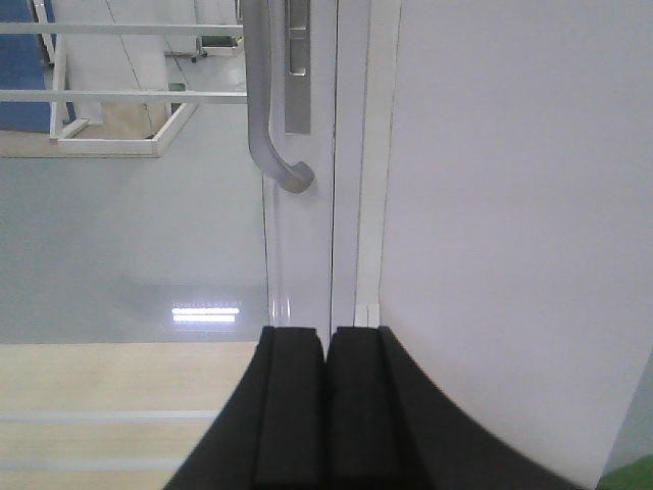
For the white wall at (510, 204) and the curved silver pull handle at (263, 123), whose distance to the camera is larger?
The white wall
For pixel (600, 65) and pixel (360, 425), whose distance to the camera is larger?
Pixel (600, 65)
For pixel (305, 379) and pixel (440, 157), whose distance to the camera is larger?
Pixel (440, 157)
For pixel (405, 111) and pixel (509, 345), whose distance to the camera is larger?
Pixel (509, 345)
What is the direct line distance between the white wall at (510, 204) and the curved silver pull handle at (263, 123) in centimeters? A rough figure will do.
31 cm
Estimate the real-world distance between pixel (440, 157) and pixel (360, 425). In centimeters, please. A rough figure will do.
51 cm
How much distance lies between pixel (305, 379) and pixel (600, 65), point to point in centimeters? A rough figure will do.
56 cm
